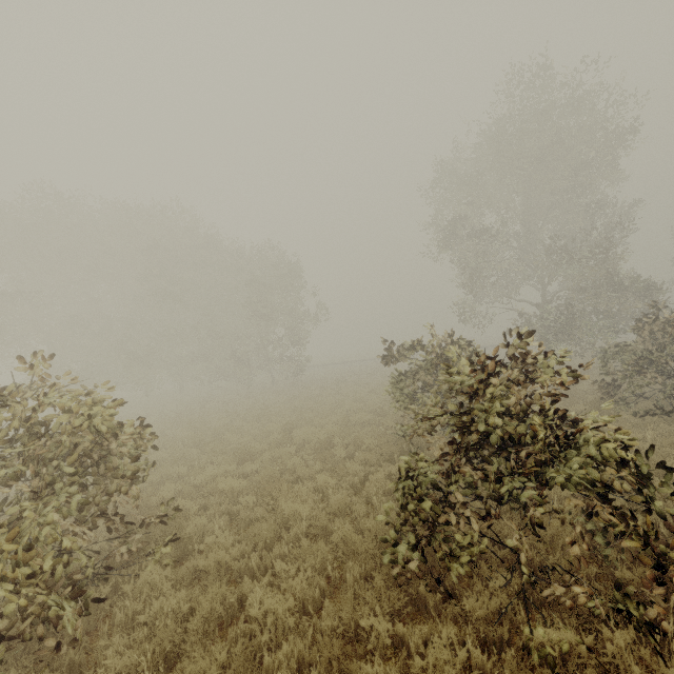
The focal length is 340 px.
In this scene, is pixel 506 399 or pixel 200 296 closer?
pixel 506 399

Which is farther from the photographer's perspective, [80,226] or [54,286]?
[54,286]

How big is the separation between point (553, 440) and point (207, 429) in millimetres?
14559

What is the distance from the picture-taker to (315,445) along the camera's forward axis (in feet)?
39.1

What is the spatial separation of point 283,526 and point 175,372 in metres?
26.8

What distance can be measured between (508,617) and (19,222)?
105ft

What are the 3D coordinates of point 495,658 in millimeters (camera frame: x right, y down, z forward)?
(1628, 3304, 3461)

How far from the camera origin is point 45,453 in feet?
16.7

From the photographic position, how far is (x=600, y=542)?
4.86 m

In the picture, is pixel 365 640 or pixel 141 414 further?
pixel 141 414

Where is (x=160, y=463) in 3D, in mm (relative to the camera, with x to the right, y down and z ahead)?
(-5975, 4298, 11414)

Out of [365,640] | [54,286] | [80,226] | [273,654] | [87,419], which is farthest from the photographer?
[54,286]

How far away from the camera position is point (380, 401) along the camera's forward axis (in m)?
16.5

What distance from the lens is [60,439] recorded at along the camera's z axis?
5281 millimetres

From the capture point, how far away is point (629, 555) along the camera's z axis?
12.4 ft

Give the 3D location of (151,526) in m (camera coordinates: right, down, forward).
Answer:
(-3.54, 3.60, 6.42)

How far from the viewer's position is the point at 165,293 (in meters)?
24.2

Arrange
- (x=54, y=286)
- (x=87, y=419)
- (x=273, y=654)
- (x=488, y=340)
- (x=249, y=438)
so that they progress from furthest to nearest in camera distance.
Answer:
(x=488, y=340) > (x=54, y=286) > (x=249, y=438) > (x=87, y=419) > (x=273, y=654)

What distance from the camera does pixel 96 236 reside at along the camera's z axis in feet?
88.3

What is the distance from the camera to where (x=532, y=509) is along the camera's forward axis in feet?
13.4

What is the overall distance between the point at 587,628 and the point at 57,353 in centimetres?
3318

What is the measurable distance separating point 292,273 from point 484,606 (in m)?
24.7

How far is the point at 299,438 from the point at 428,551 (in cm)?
692
